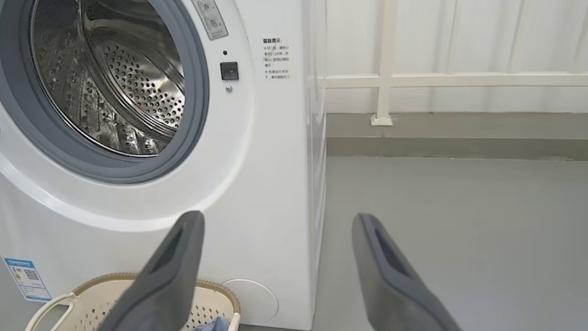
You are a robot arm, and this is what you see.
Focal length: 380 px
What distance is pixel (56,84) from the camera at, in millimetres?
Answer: The camera is 537 mm from pixel (56,84).
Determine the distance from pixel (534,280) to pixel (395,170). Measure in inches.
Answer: Roughly 19.0 in.
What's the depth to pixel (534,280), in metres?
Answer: Pixel (534,280) sits about 0.732 m away.
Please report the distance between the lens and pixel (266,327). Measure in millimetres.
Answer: About 647 mm from the camera.
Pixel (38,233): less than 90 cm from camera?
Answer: yes
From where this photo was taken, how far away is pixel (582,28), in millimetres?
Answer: Somewhere near 1078 mm.
